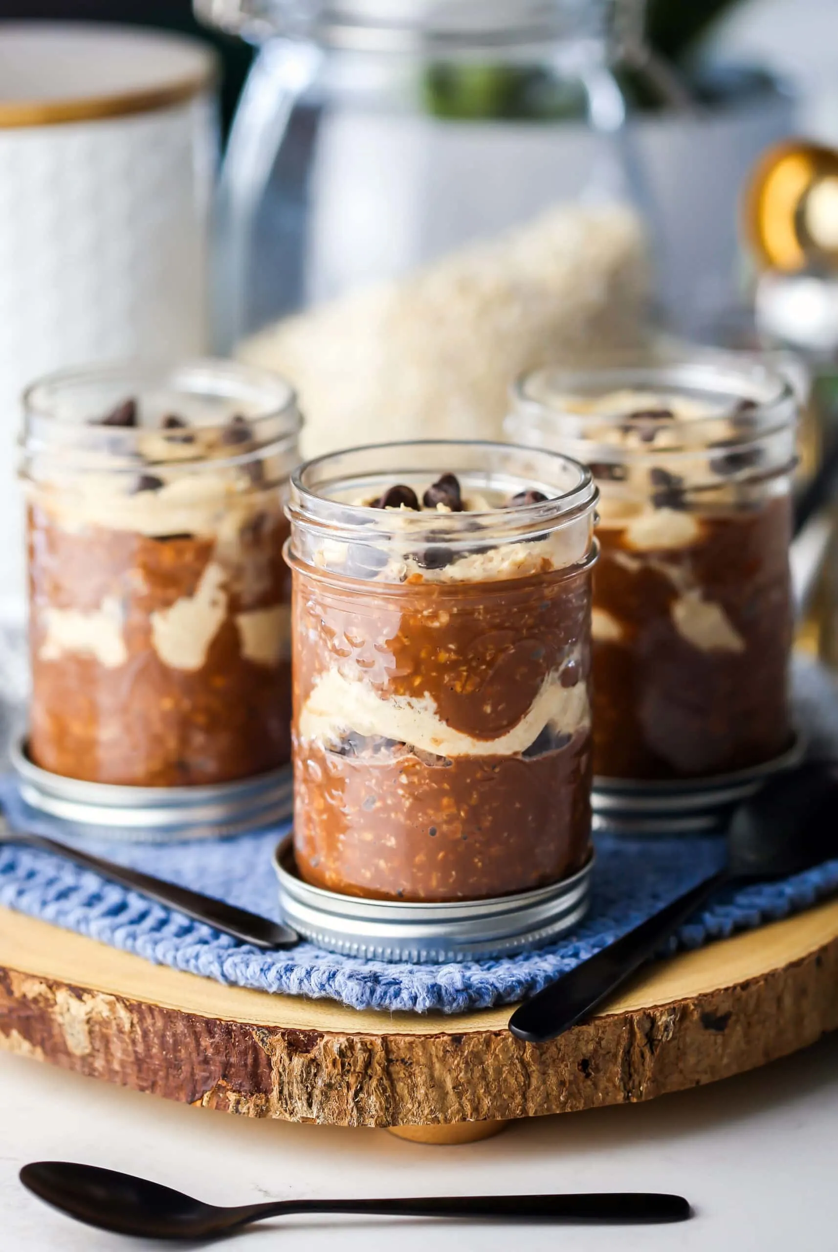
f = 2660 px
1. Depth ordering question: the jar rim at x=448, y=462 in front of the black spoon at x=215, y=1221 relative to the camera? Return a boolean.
false
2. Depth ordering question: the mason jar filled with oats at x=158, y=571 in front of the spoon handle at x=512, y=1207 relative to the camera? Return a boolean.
false
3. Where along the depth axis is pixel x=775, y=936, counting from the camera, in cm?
62.4 centimetres
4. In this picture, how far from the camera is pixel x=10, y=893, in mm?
644 millimetres
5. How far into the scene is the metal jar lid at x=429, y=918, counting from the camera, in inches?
23.7 inches
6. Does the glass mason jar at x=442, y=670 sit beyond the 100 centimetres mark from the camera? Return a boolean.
false
